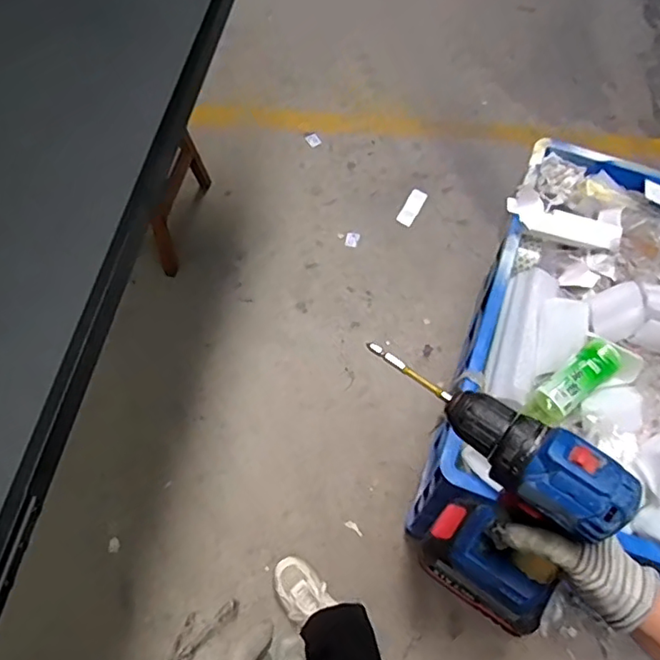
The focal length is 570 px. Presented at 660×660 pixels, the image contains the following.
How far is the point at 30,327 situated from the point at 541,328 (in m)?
0.925

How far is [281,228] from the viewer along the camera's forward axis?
1.841 meters

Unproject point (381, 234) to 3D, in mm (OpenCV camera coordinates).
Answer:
(167, -304, 1842)

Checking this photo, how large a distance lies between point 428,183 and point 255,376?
892 mm

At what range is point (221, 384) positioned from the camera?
1.610 meters

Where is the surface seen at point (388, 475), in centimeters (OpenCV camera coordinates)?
(15.6, 38.3, 148.2)

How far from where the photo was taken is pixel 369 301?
1.736m

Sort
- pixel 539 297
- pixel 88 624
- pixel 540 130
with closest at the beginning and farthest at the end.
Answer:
pixel 539 297 < pixel 88 624 < pixel 540 130

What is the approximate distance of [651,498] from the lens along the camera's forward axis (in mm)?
892

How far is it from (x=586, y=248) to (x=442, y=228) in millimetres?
764

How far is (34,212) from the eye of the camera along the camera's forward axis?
3.363ft

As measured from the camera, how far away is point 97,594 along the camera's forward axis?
1372 mm

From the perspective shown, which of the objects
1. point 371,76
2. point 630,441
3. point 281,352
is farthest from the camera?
point 371,76

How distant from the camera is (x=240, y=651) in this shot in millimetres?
428

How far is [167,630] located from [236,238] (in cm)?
118.4

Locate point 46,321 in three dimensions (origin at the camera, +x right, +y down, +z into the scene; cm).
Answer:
(-51.8, -1.5, 107.3)

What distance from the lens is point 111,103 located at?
1005 millimetres

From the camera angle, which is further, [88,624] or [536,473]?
[88,624]

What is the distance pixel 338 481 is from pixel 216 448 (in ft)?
1.109

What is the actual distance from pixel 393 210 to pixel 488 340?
3.209 feet

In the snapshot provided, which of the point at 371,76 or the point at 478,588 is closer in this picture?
the point at 478,588

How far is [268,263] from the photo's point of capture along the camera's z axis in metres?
1.796
